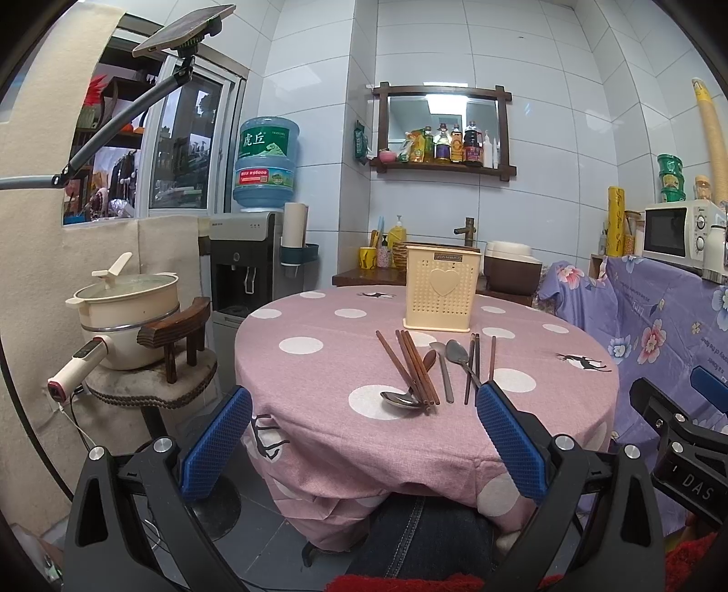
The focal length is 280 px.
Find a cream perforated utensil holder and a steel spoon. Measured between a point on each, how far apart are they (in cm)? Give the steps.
Cream perforated utensil holder: pixel (441, 276), depth: about 50.0 cm
Steel spoon: pixel (456, 352), depth: about 40.5 cm
Gap in the image plane: about 12.5 cm
Depth gap = 50.0 - 40.5 = 9.5 cm
Straight-line distance = sqrt(gap in the image plane^2 + depth gap^2) = sqrt(12.5^2 + 9.5^2) = 15.7 cm
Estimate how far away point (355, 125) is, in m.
1.138
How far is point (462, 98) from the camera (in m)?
1.169
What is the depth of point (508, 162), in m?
1.168
